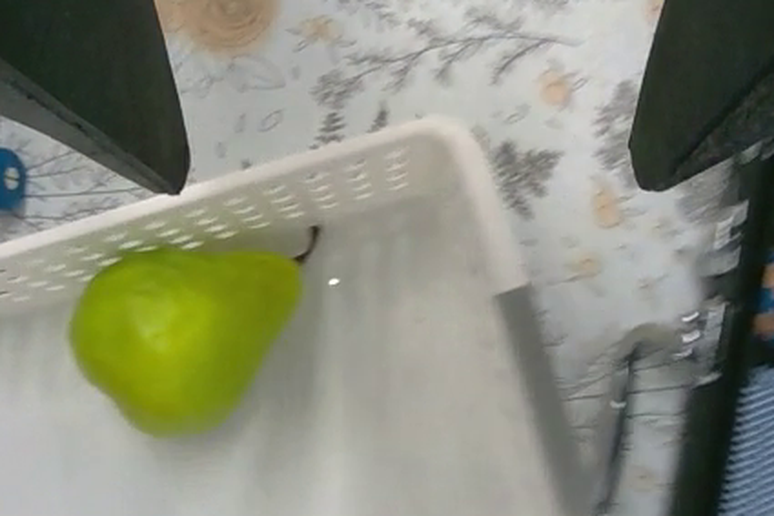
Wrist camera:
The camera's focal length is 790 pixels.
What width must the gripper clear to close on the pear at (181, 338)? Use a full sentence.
The estimated width of the pear at (181, 338) is 7.9 cm.
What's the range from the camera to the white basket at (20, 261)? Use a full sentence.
The distance between the lens and the white basket at (20, 261) is 27.5 cm.
